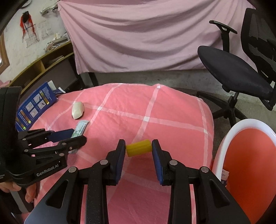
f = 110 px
Work out how far the wrapper at (80, 128) is from point (76, 133). Answer in a sentence. Answer: That's roughly 1.5 cm.
Who's closer to the camera, the wrapper at (80, 128) or the small yellow cylinder at (139, 149)? Tell me briefly. Answer: The small yellow cylinder, by the look of it.
Given point (109, 46) and point (87, 113), return the one farther from the camera. Answer in a sentence. Answer: My answer is point (109, 46).
I'm trying to figure out if point (76, 133) or point (62, 44) is closer to the camera. Which? Answer in a sentence. Answer: It looks like point (76, 133) is nearer.
If you measured from the camera, how much farther would point (111, 26) be than point (91, 129)? Tell me briefly. Answer: Looks like 47.0 cm.
